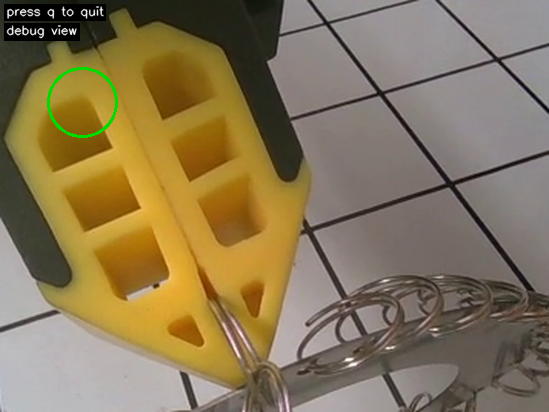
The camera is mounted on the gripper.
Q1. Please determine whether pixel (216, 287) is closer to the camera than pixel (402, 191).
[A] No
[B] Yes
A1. [B]

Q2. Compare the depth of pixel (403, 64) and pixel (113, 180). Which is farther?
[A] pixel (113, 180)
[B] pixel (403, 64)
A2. [B]

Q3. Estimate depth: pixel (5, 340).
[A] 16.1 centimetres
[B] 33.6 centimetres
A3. [B]

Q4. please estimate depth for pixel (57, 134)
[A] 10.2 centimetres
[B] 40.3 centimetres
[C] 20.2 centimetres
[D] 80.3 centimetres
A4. [A]

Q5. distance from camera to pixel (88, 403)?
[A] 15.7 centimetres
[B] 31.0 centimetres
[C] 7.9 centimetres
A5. [B]

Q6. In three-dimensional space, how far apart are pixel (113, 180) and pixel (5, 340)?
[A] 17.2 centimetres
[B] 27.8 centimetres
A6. [B]

